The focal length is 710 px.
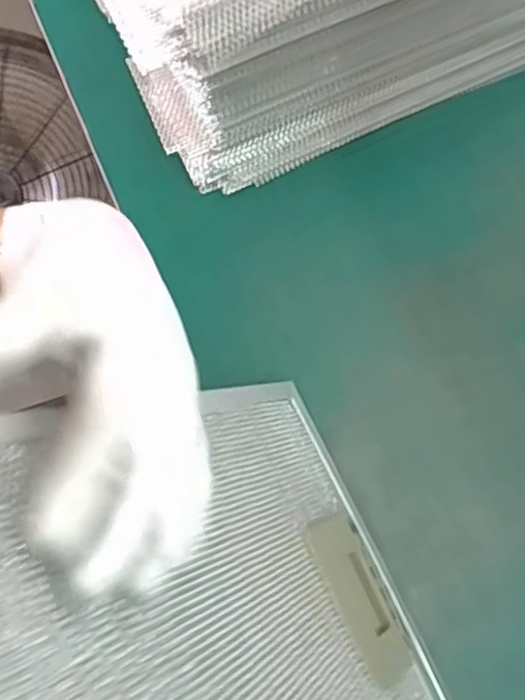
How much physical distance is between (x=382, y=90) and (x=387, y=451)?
0.328m

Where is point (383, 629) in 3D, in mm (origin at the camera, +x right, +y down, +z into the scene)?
(64, 151, 413)

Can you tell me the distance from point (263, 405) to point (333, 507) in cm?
7.3

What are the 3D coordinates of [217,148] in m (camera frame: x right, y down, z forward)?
(-0.032, -0.138, 0.469)

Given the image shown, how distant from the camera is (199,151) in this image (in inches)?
18.50

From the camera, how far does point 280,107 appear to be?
45.5 centimetres

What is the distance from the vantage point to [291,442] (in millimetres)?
434

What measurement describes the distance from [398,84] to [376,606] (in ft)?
1.116

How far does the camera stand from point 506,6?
0.470m

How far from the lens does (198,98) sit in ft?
1.367

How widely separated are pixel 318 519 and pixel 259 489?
1.93 inches

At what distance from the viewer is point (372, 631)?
40.6cm

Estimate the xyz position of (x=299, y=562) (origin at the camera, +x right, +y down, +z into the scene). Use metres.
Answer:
(0.017, 0.109, 0.388)

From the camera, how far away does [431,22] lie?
44.8 cm

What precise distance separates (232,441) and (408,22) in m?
0.282

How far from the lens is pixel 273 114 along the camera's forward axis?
458 millimetres

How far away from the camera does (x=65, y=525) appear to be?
227mm
